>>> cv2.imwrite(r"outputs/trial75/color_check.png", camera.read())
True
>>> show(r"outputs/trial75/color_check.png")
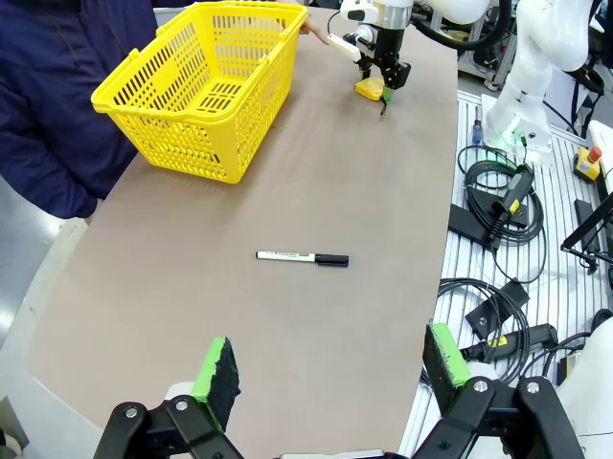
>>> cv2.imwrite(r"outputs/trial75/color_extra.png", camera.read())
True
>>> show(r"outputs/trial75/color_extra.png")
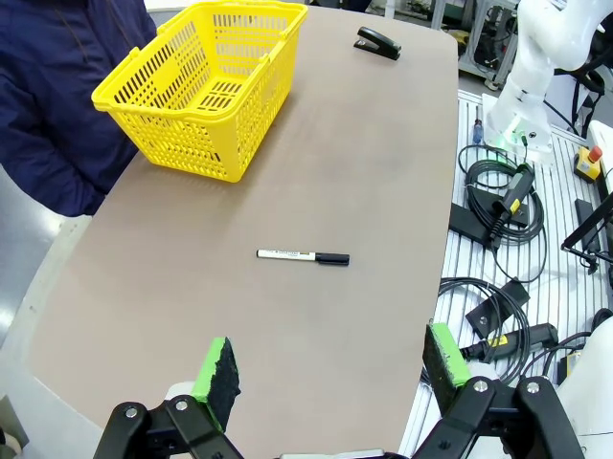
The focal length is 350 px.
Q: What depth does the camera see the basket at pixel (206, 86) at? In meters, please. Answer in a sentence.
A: The picture puts the basket at pixel (206, 86) at a depth of 0.706 metres.
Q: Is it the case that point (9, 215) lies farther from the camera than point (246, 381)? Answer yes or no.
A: yes
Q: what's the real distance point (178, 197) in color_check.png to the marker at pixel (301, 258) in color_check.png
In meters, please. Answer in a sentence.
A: The estimated distance from the marker at pixel (301, 258) in color_check.png to point (178, 197) in color_check.png is 0.245 metres.
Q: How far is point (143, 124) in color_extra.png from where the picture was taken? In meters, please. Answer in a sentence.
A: Measured from the camera, point (143, 124) in color_extra.png is 0.462 metres away.
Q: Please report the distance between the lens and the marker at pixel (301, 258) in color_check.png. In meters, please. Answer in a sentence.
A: From where the picture was taken, the marker at pixel (301, 258) in color_check.png is about 0.510 metres away.
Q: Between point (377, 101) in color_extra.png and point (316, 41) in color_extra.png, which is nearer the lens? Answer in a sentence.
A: Between point (316, 41) in color_extra.png and point (377, 101) in color_extra.png, the one closer to the camera is point (377, 101) in color_extra.png.
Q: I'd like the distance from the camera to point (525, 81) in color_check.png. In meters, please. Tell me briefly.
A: Point (525, 81) in color_check.png sits 0.674 metres from the camera.
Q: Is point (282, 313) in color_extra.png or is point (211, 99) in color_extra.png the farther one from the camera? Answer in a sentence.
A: Checking point (282, 313) in color_extra.png against point (211, 99) in color_extra.png, the farther from the camera turns out to be point (211, 99) in color_extra.png.
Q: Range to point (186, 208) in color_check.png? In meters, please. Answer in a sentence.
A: Point (186, 208) in color_check.png has a depth from the camera of 0.561 metres.
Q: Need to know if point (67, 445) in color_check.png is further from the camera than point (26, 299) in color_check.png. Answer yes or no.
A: no
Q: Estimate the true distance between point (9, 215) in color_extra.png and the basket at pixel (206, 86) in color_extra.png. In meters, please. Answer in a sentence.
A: The distance from point (9, 215) in color_extra.png to the basket at pixel (206, 86) in color_extra.png is 1.944 metres.
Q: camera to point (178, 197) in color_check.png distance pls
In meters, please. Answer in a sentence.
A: Point (178, 197) in color_check.png lies at roughly 0.573 metres from the camera.
